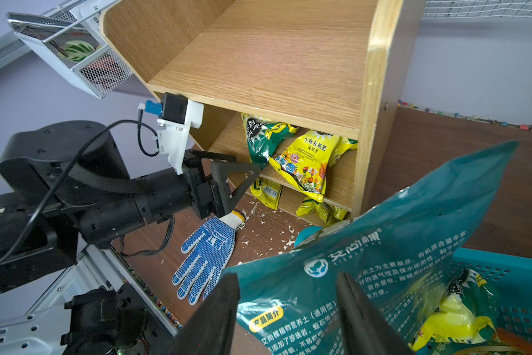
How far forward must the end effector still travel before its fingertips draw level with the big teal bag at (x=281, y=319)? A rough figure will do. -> 2 centimetres
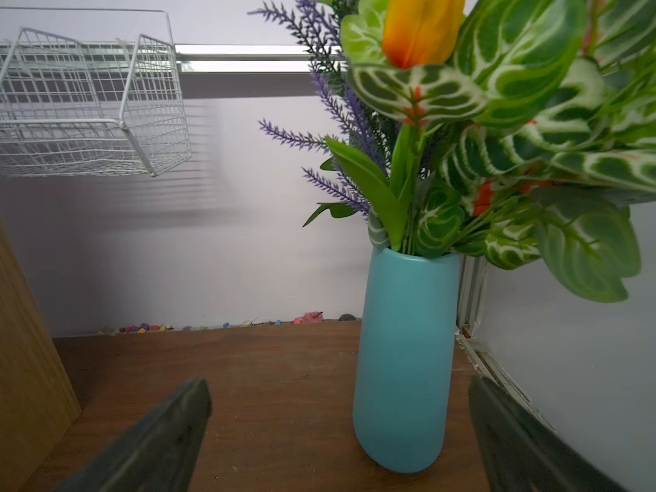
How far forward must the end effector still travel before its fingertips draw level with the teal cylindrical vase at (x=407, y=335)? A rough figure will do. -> 12 centimetres
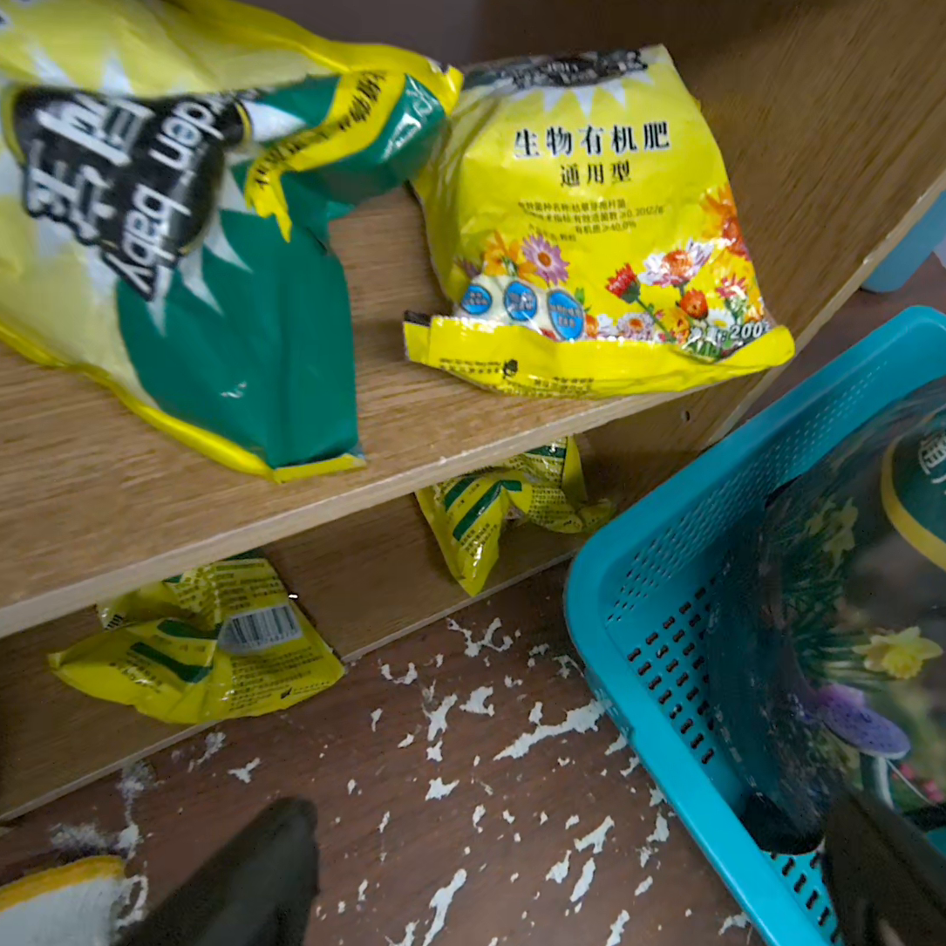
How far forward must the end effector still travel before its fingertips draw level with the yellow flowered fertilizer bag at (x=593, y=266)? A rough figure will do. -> 12 centimetres
